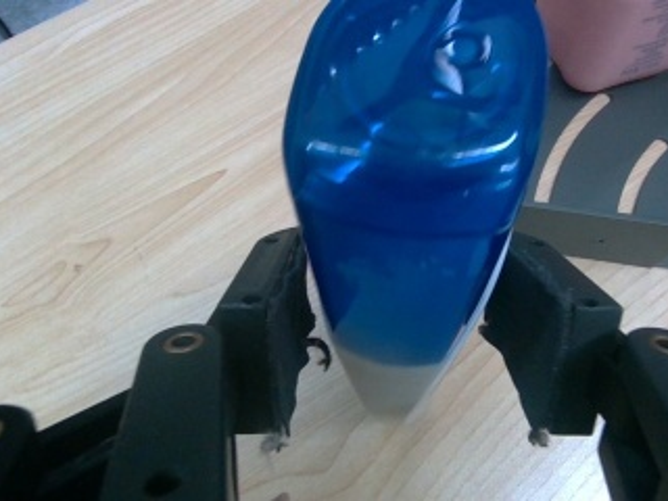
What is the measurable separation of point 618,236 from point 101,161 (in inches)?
10.90

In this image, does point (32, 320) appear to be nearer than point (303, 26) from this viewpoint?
Yes

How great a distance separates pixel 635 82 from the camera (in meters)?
0.246

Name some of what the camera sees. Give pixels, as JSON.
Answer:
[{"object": "blue cap", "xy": [416, 178]}]

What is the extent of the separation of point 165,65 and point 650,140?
29.3 centimetres

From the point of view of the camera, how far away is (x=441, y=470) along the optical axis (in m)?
0.183

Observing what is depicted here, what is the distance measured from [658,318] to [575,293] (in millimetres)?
159

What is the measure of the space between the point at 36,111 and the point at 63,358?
0.553ft

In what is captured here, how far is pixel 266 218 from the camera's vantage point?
0.797 ft

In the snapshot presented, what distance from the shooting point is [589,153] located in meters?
0.231

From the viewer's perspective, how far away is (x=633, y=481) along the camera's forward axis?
62mm

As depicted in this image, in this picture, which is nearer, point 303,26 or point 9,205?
point 9,205

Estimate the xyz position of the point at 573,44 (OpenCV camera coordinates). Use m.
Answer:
(0.124, -0.107, 0.227)

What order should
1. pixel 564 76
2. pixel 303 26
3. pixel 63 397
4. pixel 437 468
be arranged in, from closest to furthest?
pixel 437 468 < pixel 63 397 < pixel 564 76 < pixel 303 26

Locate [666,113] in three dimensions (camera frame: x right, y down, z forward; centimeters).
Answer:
(18.2, -7.5, 23.6)

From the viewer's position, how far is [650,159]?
0.744 feet

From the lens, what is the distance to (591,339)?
0.242 feet

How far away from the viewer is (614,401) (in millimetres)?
70
